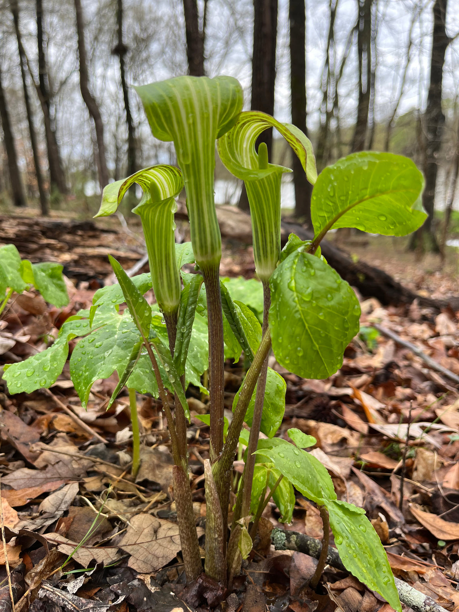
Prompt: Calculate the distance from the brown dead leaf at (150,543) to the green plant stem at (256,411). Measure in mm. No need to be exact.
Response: They're about 120 mm apart.

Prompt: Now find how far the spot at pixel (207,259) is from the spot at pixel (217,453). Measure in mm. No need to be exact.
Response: Looks like 97 mm.

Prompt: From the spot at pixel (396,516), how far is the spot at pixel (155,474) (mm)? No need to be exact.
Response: Best guess: 179 mm.

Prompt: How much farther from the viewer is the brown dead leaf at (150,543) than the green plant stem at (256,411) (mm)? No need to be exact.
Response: About 54 mm further away.

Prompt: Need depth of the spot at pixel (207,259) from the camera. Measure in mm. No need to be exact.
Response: 198 mm or so.

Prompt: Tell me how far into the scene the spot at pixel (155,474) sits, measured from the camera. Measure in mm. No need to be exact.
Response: Its depth is about 352 mm.

